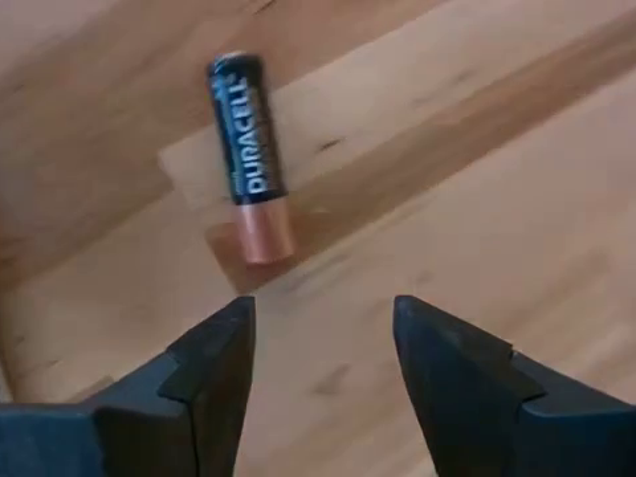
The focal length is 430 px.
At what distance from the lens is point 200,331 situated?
8.1 cm

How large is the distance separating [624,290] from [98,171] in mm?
174

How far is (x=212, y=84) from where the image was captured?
9.9 cm

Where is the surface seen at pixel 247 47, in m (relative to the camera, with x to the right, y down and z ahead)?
(-0.018, -0.048, 0.106)

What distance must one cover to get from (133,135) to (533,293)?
13.1 centimetres

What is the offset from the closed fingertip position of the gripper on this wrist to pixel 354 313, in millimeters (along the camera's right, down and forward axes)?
(7, 2, 18)

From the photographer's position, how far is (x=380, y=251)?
0.416ft

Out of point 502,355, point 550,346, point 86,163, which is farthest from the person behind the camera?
point 550,346

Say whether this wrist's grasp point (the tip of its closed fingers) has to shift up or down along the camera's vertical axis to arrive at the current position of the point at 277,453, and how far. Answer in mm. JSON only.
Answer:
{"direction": "down", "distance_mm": 45}

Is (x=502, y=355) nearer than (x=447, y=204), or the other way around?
(x=502, y=355)

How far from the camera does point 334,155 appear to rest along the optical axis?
0.118 m

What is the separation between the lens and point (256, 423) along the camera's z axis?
12.5 centimetres

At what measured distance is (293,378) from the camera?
0.414 feet

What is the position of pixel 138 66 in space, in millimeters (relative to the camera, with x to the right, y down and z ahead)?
(-43, -41, 100)

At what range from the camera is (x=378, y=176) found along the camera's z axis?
0.122 m

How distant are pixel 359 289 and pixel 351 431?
0.047 metres

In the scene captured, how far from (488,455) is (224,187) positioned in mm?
81

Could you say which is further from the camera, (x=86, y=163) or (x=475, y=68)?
(x=475, y=68)

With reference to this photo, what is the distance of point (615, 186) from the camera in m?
0.147

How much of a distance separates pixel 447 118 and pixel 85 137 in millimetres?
97

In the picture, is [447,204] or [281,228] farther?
[447,204]

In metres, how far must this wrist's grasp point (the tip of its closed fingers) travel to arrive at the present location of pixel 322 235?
0.024

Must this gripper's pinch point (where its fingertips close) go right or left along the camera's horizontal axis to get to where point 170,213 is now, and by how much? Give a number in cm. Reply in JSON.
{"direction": "left", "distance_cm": 4.1}

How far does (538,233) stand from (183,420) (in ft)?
0.416

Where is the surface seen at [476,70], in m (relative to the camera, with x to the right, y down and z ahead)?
(0.045, -0.048, 0.125)

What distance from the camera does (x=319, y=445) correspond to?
13.3 cm

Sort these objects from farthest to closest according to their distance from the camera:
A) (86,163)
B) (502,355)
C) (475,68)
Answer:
(475,68), (86,163), (502,355)
